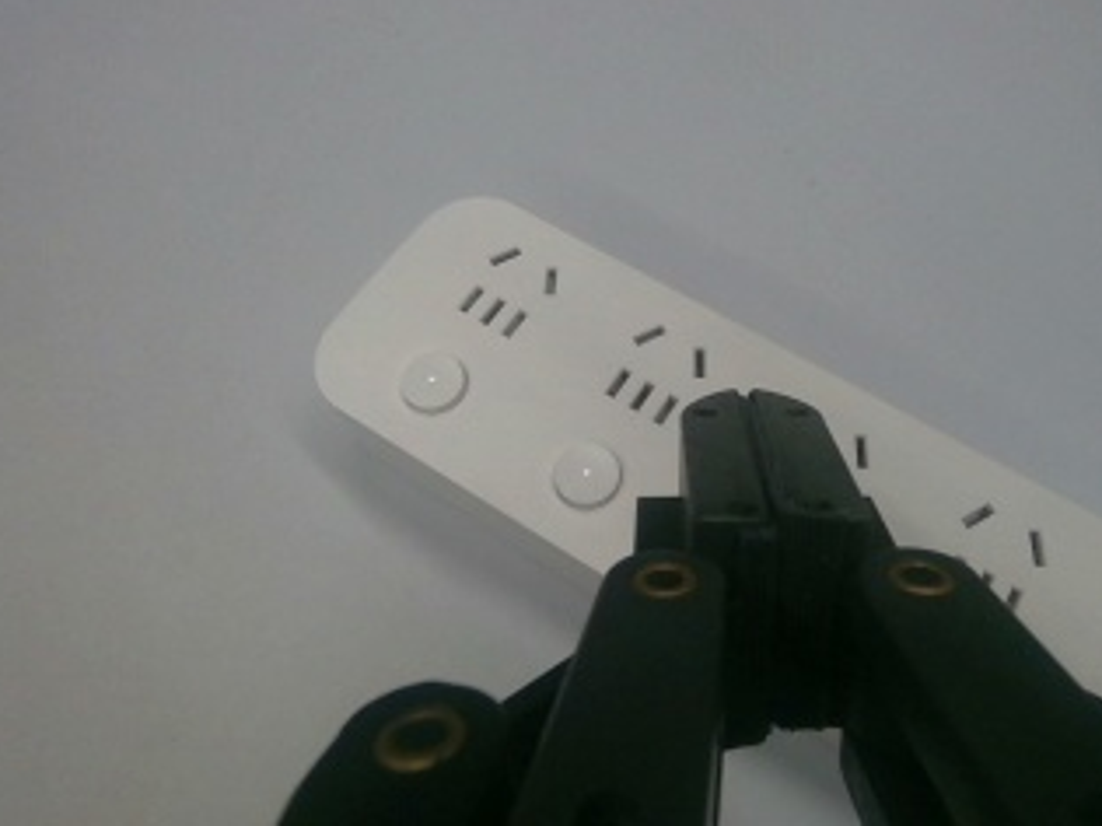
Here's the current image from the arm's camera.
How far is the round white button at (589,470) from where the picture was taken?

0.163 metres

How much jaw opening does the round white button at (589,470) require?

0.014 metres

